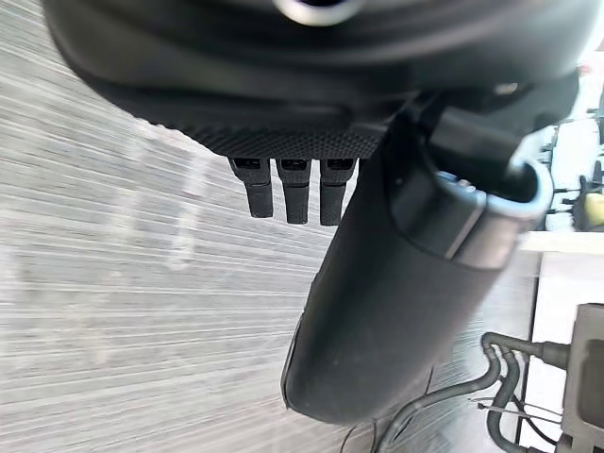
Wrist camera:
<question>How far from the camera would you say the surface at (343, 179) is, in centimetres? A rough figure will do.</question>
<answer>That's 13 cm.</answer>
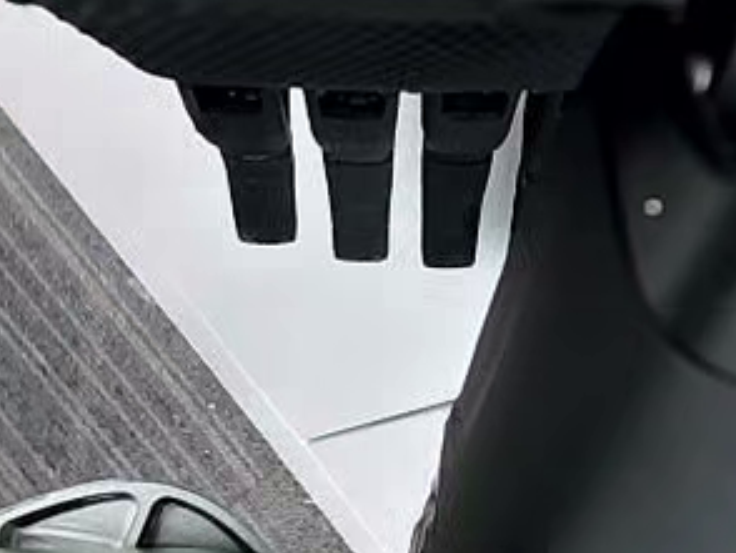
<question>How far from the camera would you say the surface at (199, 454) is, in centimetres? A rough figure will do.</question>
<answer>That's 60 cm.</answer>
